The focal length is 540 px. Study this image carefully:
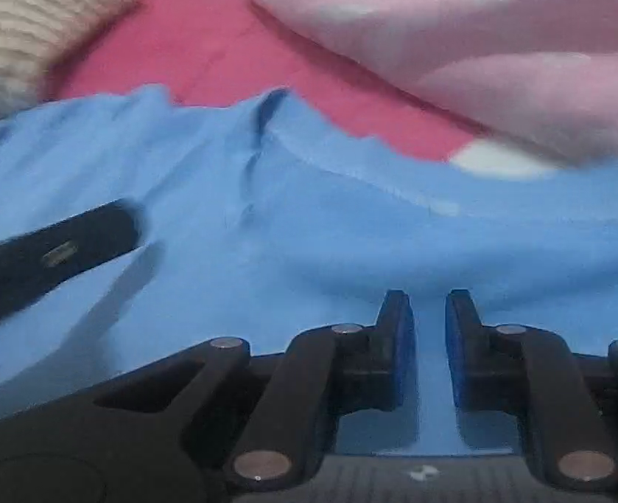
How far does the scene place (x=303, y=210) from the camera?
0.644ft

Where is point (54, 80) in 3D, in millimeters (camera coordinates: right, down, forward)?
(-181, -108, 337)

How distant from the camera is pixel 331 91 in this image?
232 millimetres

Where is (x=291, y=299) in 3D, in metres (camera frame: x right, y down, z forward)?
(-0.006, 0.014, 0.166)

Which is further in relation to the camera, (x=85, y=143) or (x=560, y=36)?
(x=85, y=143)

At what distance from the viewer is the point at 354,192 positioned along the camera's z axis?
0.19 metres

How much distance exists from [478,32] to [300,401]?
5.89 inches

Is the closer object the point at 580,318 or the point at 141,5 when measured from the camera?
the point at 580,318

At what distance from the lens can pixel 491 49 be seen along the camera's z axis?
0.17 meters

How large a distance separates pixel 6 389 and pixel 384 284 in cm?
14.8

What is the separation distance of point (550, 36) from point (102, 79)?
271 millimetres

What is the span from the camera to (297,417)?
7.2 cm

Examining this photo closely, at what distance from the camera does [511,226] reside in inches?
6.13

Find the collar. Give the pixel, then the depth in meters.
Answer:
(385, 182), 0.192 meters

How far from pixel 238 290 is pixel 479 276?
74mm

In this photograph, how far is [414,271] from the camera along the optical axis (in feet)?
0.51

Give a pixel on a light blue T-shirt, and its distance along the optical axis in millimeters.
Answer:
(487, 237), 155 millimeters

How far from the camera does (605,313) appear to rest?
13.2 centimetres

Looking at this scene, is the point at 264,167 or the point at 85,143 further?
the point at 85,143
